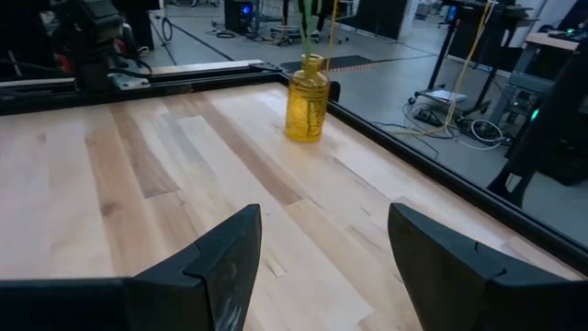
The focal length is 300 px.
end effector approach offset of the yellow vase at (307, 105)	14.3 in
